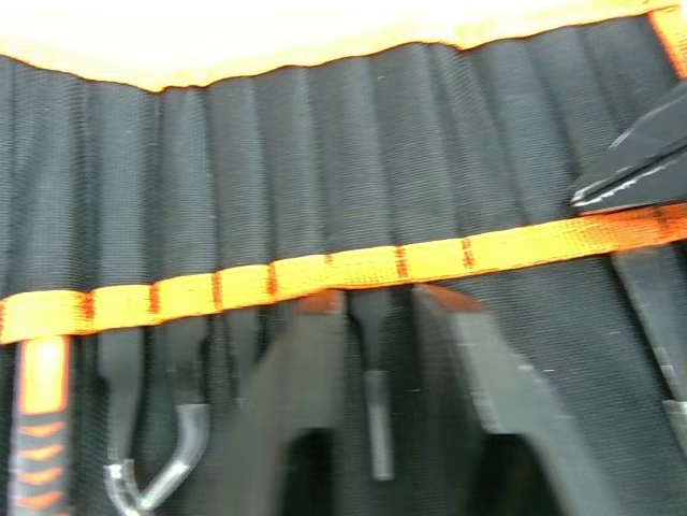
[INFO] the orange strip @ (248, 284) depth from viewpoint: 4.2 in
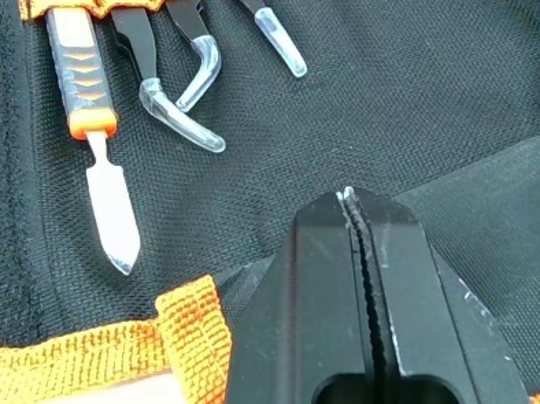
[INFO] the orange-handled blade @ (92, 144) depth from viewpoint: 4.6 in
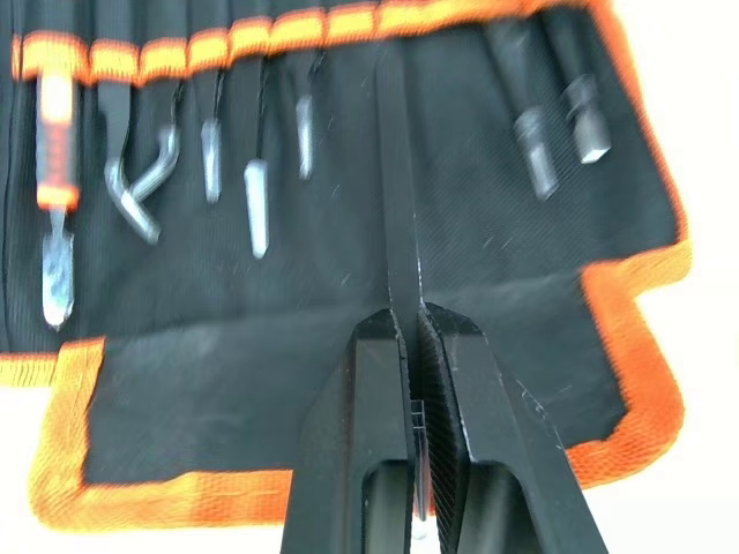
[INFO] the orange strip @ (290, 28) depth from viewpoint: 5.4 in
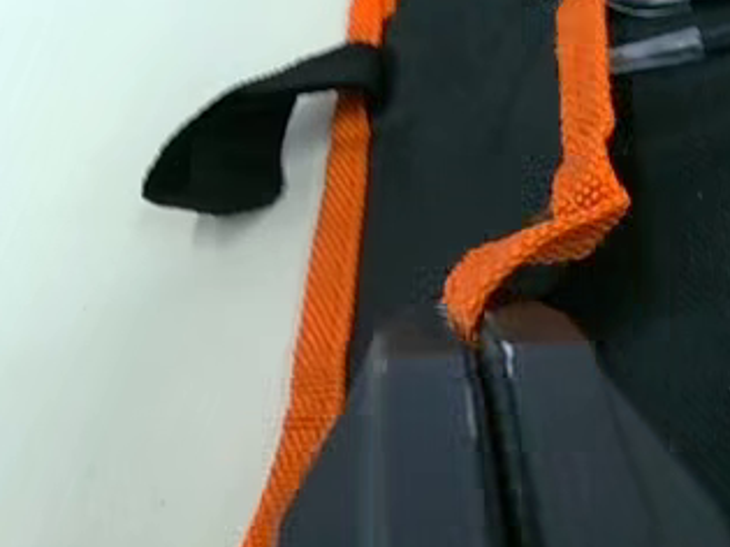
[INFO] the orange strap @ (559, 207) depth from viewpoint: 4.9 in
